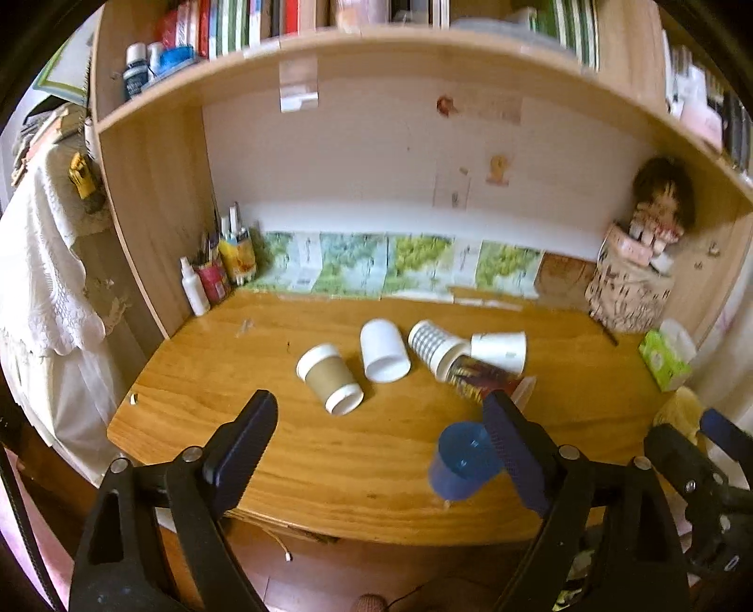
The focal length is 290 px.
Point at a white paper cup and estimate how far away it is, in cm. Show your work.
Position in the image: (382, 349)
Edge pixels: (380, 318), (389, 381)
Apparent size = sqrt((389 - 380)^2 + (381 - 318)^2) = 64 px
Actual size ≈ 9.8 cm
Distance from the camera = focal length * actual size / apparent size = 290 * 9.8 / 64 = 44.4 cm
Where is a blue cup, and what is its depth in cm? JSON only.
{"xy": [466, 462], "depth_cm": 24.0}
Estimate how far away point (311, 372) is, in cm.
37.4
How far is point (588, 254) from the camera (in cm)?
54.9
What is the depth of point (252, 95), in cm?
42.6
